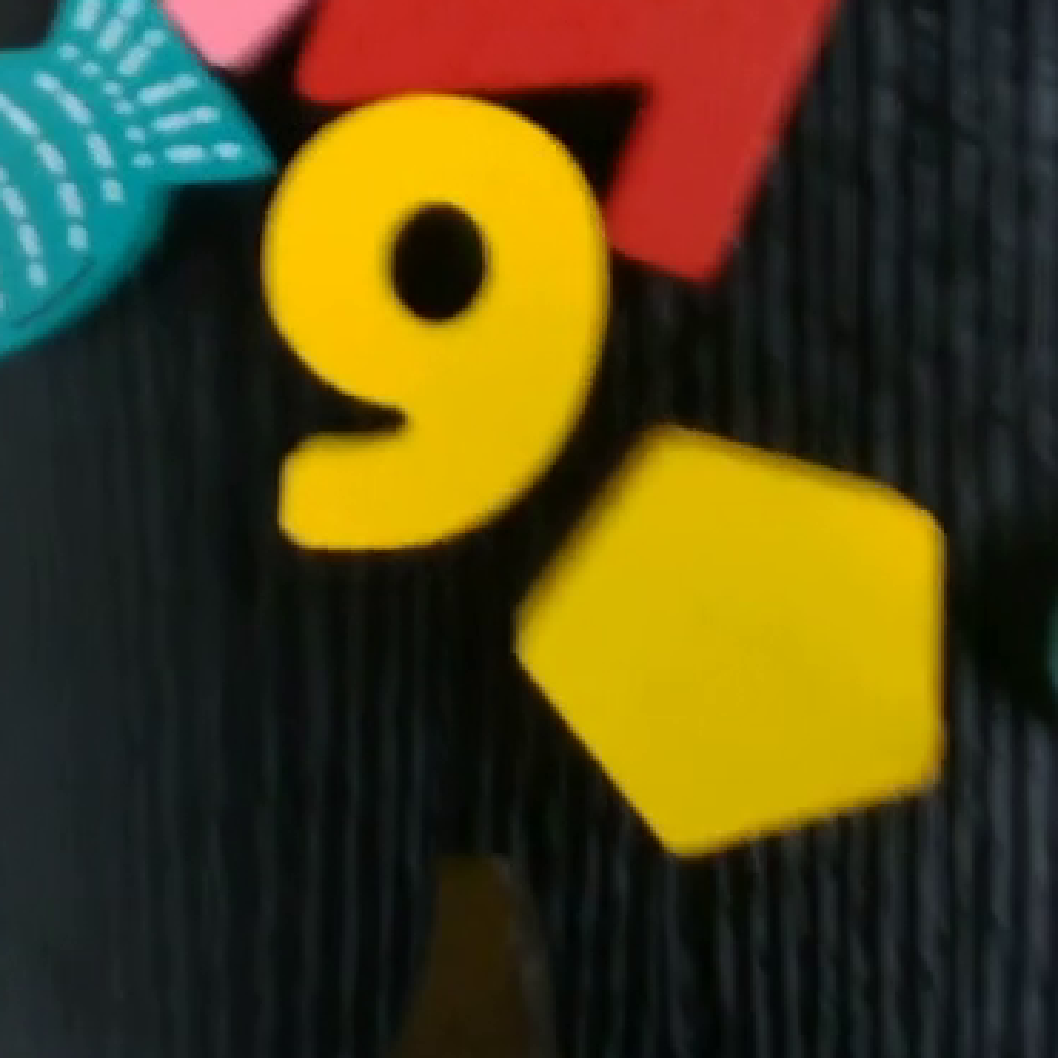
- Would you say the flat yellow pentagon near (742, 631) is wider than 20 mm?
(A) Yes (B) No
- A
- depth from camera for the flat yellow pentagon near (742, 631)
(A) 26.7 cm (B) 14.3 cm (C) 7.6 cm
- B
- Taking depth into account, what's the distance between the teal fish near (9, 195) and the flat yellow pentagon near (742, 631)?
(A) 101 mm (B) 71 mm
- B
